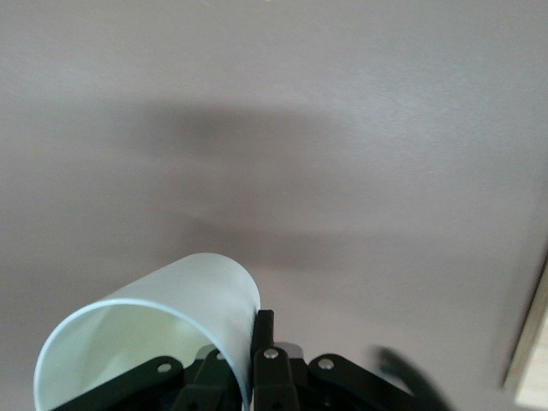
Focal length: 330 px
Figure out whether the spot at pixel (215, 360) or the spot at pixel (527, 220) is nearer the camera.

the spot at pixel (215, 360)

Which sits further from the lens, the spot at pixel (231, 374) or the spot at pixel (517, 353)?

the spot at pixel (517, 353)

From the camera's point of view, is the spot at pixel (353, 265) more than 0.1 meters away?

yes

Next, the distance between the spot at pixel (527, 220) and the spot at pixel (353, 265).

about 0.126 meters

